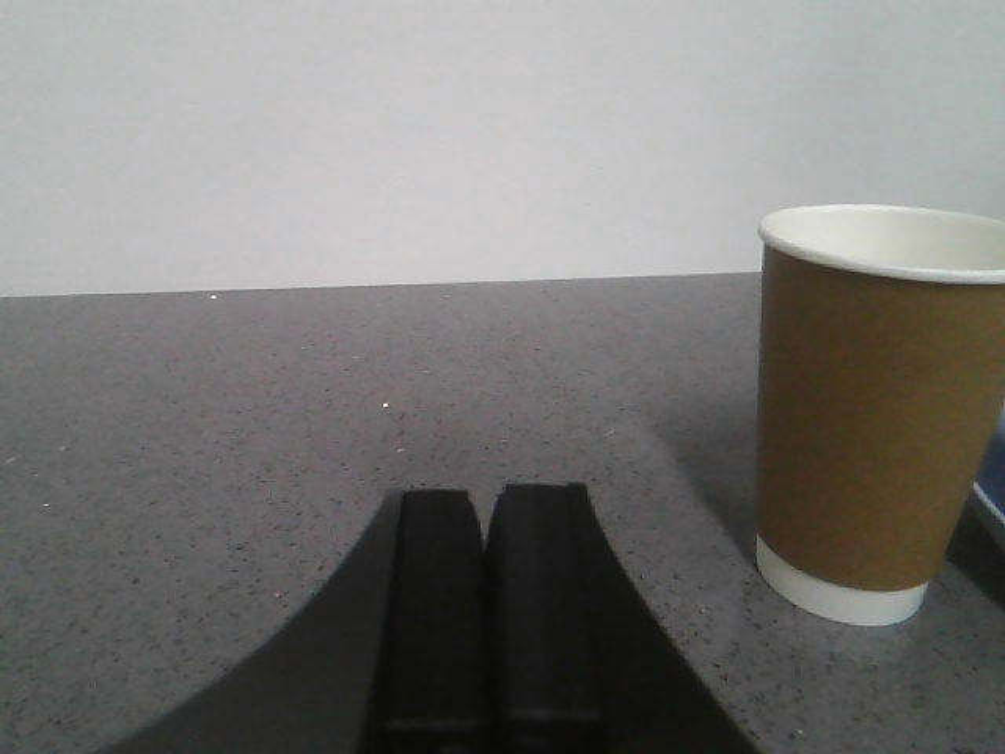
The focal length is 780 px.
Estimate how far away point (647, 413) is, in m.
0.419
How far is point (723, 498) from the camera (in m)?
0.341
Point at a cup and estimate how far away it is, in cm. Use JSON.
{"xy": [873, 412], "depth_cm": 23.6}
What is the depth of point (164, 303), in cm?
58.9
